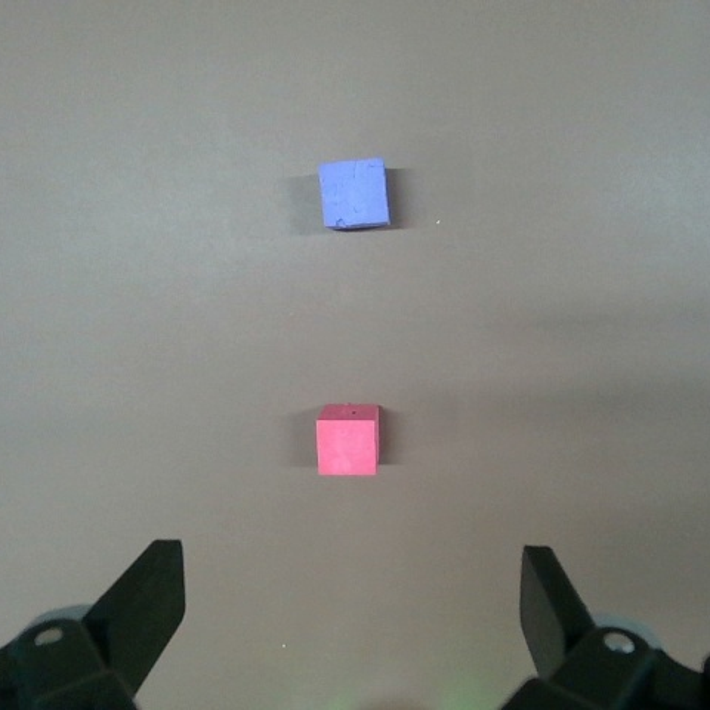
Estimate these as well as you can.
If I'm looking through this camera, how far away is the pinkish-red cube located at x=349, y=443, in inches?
Approximately 23.0 inches.
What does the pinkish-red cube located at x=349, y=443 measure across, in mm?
About 64 millimeters.
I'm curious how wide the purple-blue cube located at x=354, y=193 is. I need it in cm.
6.3 centimeters, roughly.
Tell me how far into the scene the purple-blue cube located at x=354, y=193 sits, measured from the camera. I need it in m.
Around 0.538 meters.
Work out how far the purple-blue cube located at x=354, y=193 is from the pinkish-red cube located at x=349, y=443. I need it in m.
Somewhere around 0.246 meters.
